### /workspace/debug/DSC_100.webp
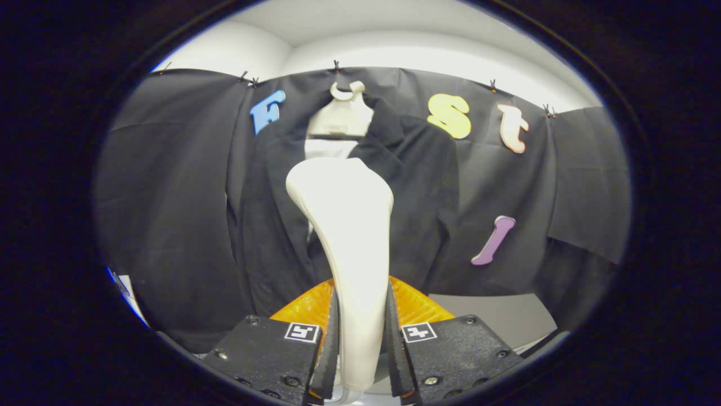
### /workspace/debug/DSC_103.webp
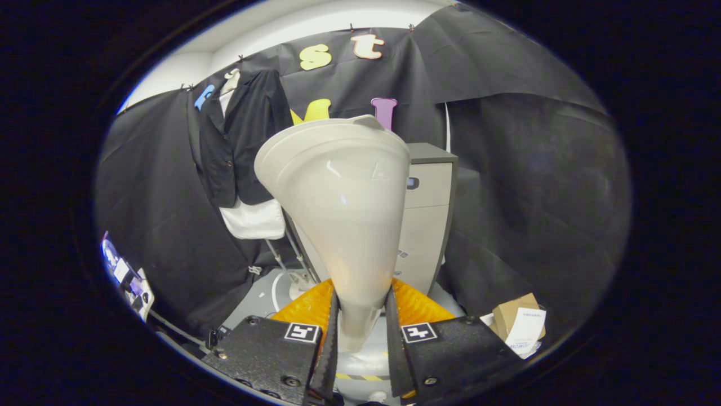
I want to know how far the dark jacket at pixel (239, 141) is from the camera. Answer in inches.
19.6 inches

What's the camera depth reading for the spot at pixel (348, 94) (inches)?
31.9 inches

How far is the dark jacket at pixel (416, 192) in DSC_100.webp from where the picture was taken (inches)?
9.9 inches

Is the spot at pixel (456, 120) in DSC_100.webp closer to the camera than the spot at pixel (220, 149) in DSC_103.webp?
No

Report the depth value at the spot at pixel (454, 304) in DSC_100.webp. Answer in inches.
16.8 inches

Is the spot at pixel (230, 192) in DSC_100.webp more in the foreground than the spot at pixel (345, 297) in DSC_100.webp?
No

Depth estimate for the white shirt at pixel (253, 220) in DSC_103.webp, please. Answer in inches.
24.9 inches

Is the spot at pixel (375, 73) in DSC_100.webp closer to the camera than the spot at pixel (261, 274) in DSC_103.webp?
Yes

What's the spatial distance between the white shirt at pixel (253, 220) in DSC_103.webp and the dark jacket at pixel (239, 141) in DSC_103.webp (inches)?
13.8 inches

